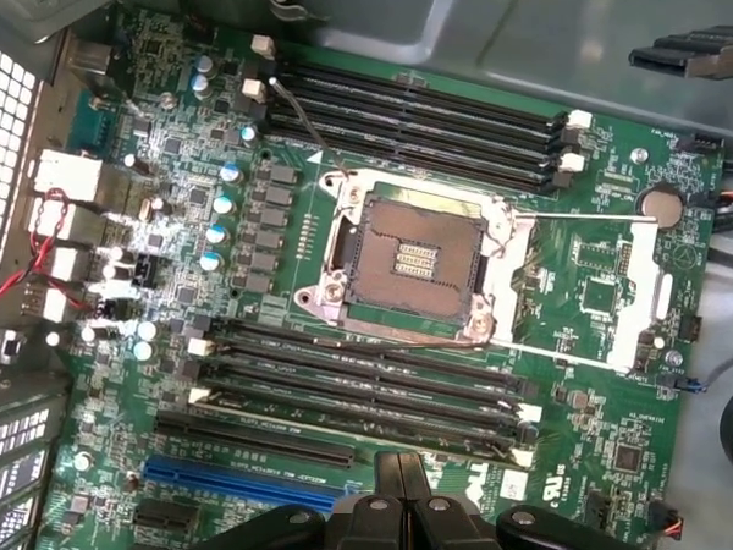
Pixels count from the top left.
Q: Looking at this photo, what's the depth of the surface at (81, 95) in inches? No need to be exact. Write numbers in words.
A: eight inches
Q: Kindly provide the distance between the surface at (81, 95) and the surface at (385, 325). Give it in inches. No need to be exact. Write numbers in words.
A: seven inches
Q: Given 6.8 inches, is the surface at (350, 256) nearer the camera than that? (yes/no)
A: no
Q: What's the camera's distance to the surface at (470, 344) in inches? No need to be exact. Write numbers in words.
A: nine inches
